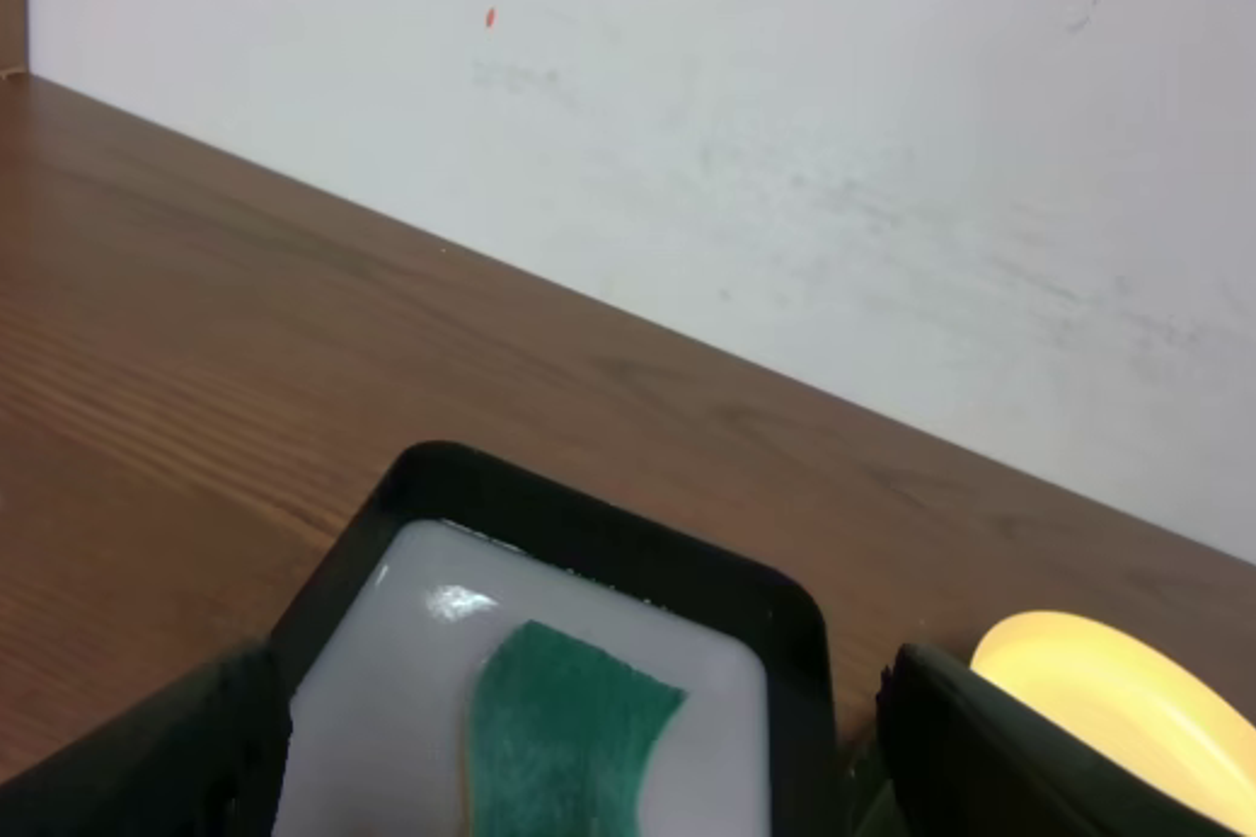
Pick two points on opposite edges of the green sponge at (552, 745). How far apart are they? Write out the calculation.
Real span: about 5.8 cm
Endpoints: (470, 717), (642, 776)
Span in pixels = sqrt((642 - 470)^2 + (776 - 717)^2) = 182 px
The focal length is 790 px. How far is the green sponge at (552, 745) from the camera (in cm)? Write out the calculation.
Depth = focal length * real span / span in pixels = 790 * 5.8 / 182 = 25.2 cm
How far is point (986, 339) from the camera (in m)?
0.570
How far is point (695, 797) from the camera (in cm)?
27.7
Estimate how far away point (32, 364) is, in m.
0.354
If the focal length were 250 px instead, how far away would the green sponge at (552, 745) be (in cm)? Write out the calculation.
Depth = focal length * real span / span in pixels = 250 * 5.8 / 182 = 8.0 cm
